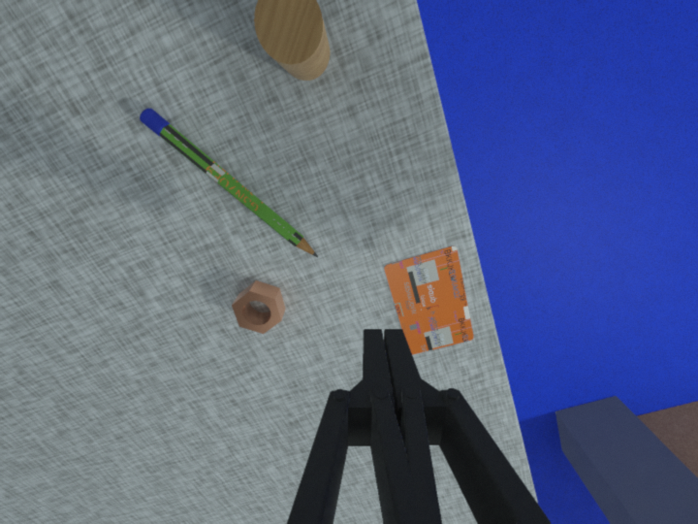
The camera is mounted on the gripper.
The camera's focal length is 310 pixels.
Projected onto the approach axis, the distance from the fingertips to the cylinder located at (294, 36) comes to 3 cm.
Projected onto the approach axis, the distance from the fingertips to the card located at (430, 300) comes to 8 cm.
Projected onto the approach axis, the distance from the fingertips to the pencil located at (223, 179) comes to 7 cm.
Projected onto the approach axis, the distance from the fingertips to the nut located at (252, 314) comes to 7 cm.
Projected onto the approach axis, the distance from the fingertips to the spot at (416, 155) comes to 8 cm.
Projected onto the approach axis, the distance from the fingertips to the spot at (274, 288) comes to 8 cm.
